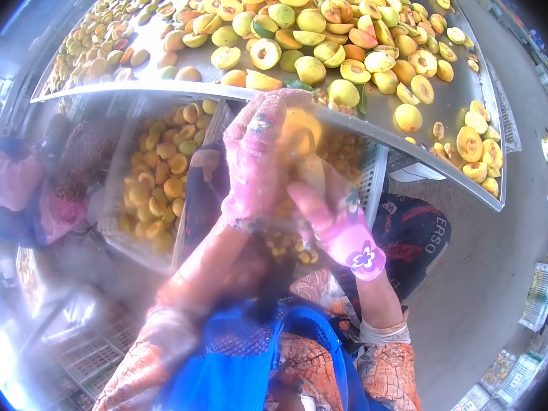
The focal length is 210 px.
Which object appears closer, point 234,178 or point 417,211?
point 234,178

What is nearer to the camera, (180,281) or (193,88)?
(180,281)

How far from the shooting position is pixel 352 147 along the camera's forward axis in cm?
61.2

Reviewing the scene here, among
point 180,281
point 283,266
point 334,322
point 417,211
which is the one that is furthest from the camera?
point 283,266

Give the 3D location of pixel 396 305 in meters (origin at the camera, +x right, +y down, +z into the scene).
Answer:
(0.177, 0.141, 0.240)

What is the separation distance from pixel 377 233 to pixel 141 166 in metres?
0.660

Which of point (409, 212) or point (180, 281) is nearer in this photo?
point (180, 281)

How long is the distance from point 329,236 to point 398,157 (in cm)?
35.1

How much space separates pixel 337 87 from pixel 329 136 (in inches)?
12.37

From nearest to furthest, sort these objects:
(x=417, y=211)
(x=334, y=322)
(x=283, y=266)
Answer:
(x=417, y=211) < (x=334, y=322) < (x=283, y=266)

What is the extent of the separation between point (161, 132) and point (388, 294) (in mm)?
719

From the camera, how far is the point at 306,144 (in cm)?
19.9

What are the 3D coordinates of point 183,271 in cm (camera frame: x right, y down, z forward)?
(-12.2, 9.0, 25.6)

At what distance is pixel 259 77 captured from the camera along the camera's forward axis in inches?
11.51

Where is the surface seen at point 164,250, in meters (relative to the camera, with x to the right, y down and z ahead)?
(-0.333, 0.138, 0.572)

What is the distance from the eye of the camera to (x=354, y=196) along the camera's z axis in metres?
0.197

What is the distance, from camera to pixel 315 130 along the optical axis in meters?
0.192

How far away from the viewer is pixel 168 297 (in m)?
0.252

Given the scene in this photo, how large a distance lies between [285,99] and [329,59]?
0.255 metres

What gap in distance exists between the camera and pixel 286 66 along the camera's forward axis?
34.4 centimetres

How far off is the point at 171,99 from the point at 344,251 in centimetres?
70.9

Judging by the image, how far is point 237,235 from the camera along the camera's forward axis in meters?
0.229

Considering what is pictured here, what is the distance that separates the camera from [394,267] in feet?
0.913
